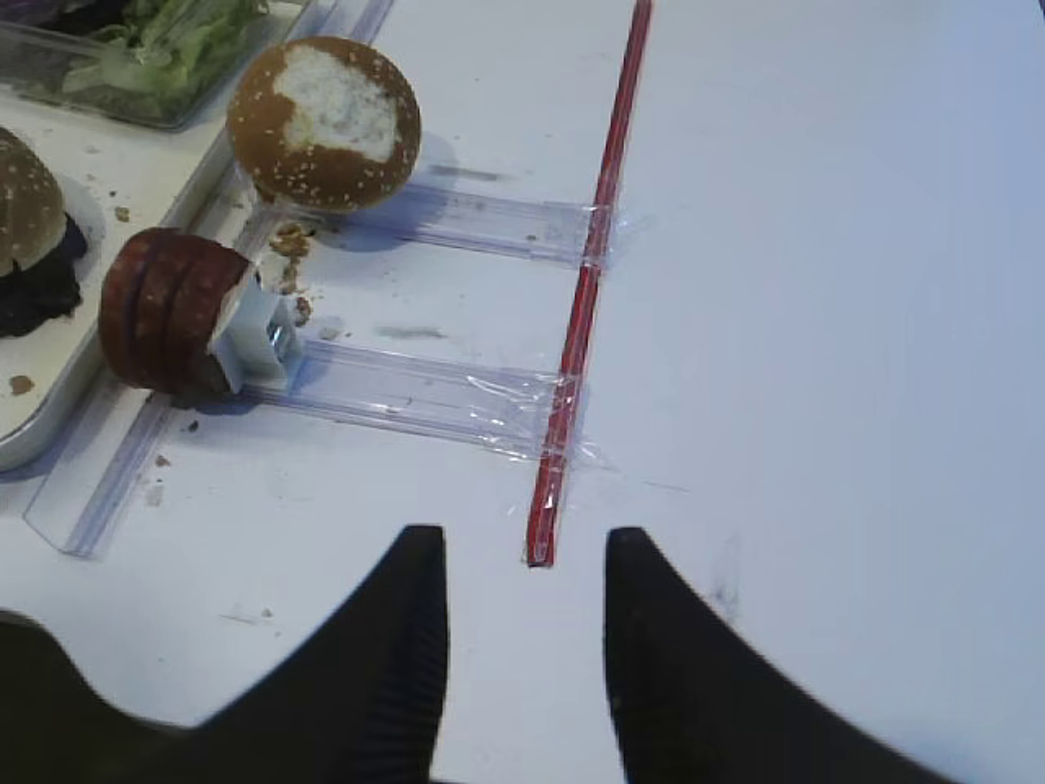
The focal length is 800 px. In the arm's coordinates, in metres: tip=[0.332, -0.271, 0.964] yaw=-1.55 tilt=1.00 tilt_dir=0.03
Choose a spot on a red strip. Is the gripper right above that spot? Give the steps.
Red strip: at (590, 280)
Where the gripper would land: (529, 776)
Error right in the picture ≈ 0.029 m
Error up in the picture ≈ 0.214 m
Picture right, in the arm's axes = (cos(yaw), sin(yaw)) = (cos(-1.55), sin(-1.55)) = (0.021, -1.000)
Picture up, in the arm's axes = (-sin(yaw), cos(yaw)) = (1.000, 0.021)
Move = error right * picture right + error up * picture up = 0.029 * (0.021, -1.000) + 0.214 * (1.000, 0.021) = (0.215, -0.025) m
New position = tip + move = (0.332, -0.271) + (0.215, -0.025) = (0.547, -0.296) m
Length of the move = sqrt(0.215^2 + (-0.025)^2) = 0.216 m
Lined up (within 0.02 m)? 0.216 >= 0.02, so no
